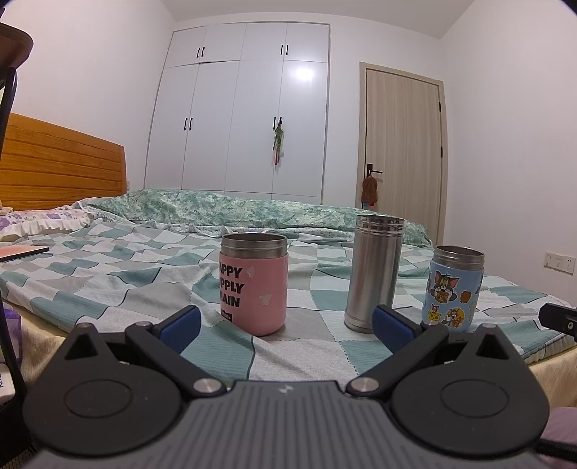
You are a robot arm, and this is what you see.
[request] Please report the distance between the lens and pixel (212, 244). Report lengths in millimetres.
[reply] 898 mm
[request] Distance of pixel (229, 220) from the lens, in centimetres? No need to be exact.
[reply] 121 cm
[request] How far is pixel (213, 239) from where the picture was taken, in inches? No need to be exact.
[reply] 39 in
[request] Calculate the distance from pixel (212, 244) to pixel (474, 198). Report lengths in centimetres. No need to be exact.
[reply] 212 cm
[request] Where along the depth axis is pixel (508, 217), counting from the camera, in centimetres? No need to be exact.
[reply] 145 cm
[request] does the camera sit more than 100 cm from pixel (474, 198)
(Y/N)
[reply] Y
